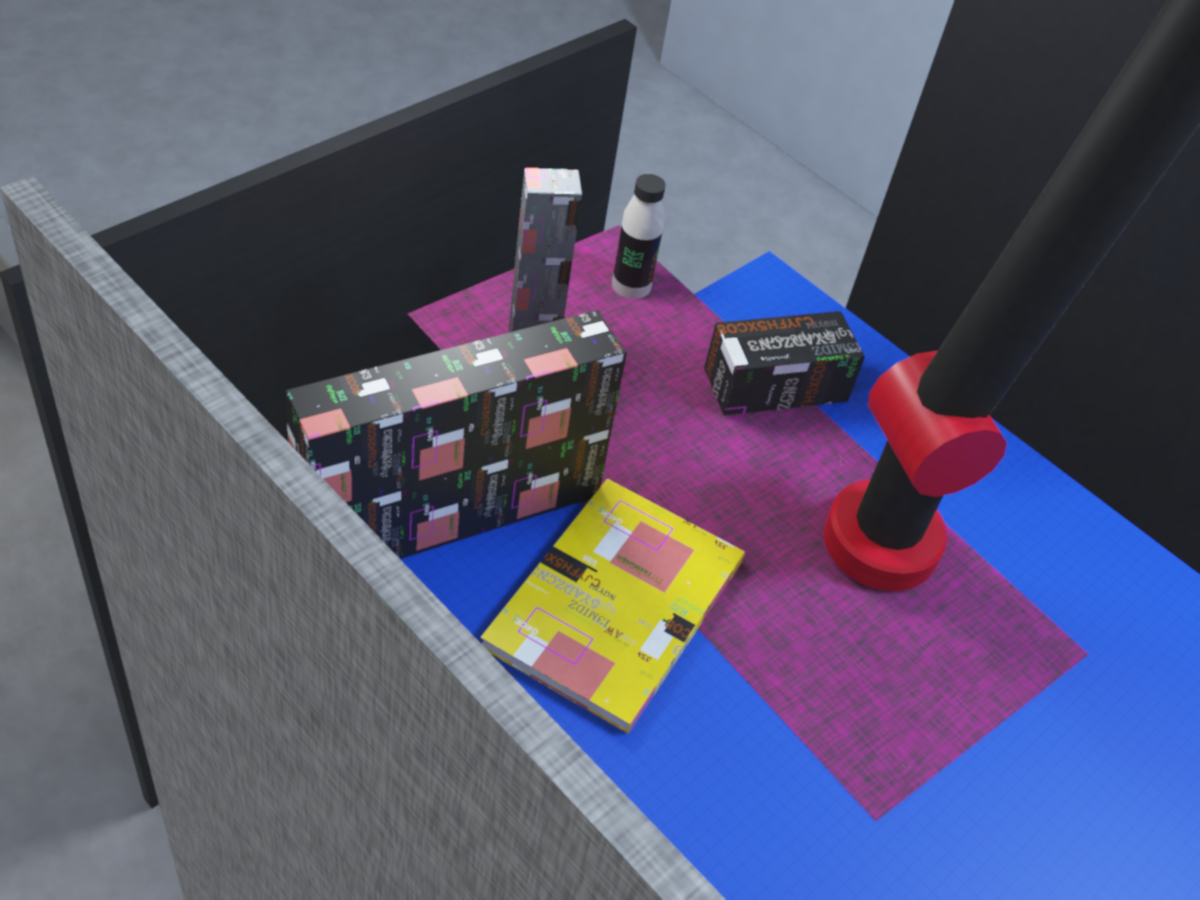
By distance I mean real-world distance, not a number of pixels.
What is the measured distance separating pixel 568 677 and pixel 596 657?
0.031 metres

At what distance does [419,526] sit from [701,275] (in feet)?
5.510

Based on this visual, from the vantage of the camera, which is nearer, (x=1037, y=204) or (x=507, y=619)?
(x=1037, y=204)

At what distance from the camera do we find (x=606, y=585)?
1.176m

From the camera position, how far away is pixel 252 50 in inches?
120.48

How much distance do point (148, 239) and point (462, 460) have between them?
36.7 cm

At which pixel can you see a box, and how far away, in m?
[544, 246], 1.262 m

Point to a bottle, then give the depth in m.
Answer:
(640, 238), 1.381 m

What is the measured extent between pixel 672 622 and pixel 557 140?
65.1cm

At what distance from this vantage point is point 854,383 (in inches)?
53.54

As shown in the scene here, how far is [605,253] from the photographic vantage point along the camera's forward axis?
1.484 metres

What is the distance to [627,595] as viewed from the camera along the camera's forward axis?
1.172 metres

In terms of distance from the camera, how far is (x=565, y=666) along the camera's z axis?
1.118 m

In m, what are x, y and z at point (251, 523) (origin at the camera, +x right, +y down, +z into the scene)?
(-0.186, 0.039, 0.730)

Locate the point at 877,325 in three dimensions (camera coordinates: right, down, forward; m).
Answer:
(0.365, -0.164, 1.792)

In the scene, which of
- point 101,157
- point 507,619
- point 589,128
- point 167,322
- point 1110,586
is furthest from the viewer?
point 101,157

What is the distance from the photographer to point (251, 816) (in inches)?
42.22

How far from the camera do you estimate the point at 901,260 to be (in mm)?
1709

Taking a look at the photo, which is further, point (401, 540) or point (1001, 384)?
point (401, 540)
